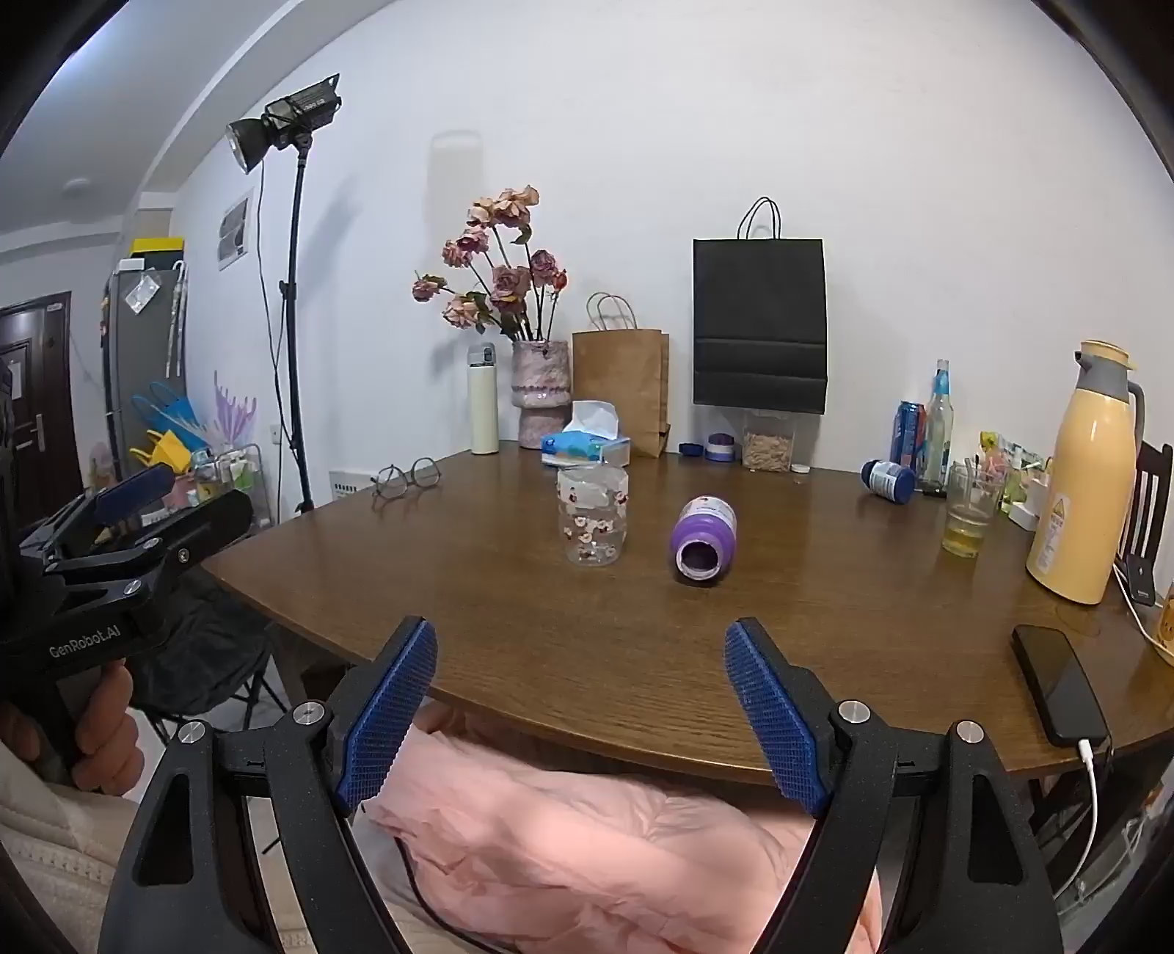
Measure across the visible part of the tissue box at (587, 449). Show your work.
Real size ≈ 16.4 cm
Endpoints: (541, 449), (629, 449)
Size in pixels = 629 - 541 = 88 px
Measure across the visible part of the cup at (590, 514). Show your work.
Real size ≈ 6.5 cm
Endpoints: (560, 514), (626, 514)
Size in pixels = 626 - 560 = 66 px
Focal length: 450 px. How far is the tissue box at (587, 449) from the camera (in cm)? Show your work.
Distance from the camera = focal length × real size / size in pixels = 450 × 16.4 / 88 = 83.9 cm
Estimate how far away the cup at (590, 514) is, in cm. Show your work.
Distance from the camera = focal length × real size / size in pixels = 450 × 6.5 / 66 = 44.3 cm
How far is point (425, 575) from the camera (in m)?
0.435
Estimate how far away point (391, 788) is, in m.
0.254
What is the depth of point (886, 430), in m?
0.788
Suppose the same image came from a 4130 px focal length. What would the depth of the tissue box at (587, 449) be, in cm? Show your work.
Distance from the camera = focal length × real size / size in pixels = 4130 × 16.4 / 88 = 769.7 cm
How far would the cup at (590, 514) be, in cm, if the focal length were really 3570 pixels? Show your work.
Distance from the camera = focal length × real size / size in pixels = 3570 × 6.5 / 66 = 351.6 cm
